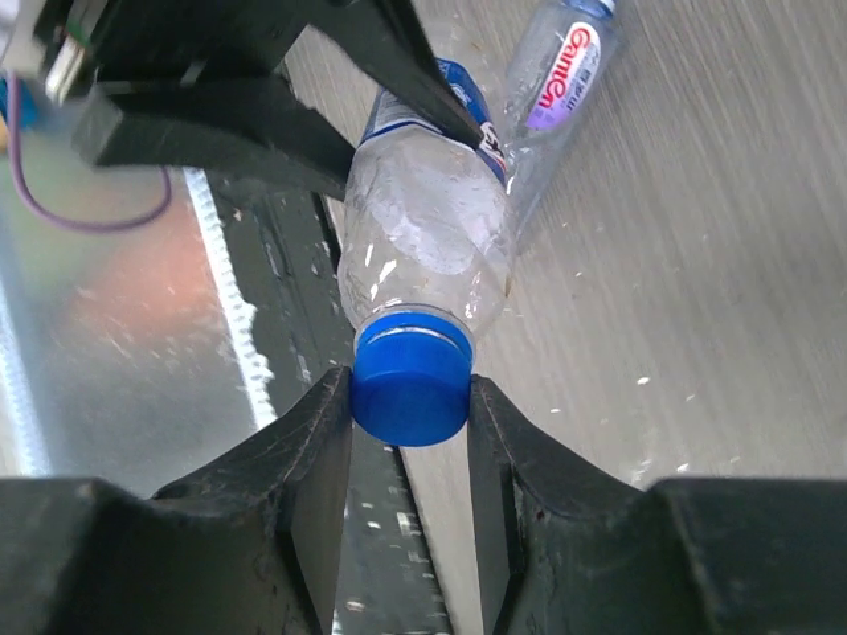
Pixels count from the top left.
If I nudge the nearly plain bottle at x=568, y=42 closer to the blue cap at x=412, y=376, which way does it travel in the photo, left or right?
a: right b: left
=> b: left
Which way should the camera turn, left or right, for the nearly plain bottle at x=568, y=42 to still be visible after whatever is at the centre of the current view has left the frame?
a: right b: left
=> a: right
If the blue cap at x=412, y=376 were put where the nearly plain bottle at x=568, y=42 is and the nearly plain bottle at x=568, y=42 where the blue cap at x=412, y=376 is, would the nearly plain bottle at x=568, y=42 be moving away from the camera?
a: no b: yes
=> a: no
